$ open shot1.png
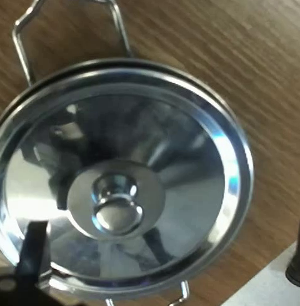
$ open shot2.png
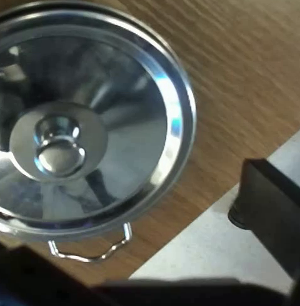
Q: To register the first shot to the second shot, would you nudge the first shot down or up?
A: Up.
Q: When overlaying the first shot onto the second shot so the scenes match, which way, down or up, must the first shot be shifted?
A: Up.
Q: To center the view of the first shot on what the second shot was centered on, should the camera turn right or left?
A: Right.
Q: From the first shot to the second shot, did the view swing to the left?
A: No.
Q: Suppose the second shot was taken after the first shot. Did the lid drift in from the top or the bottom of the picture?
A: The bottom.
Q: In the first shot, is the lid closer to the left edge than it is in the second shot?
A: No.
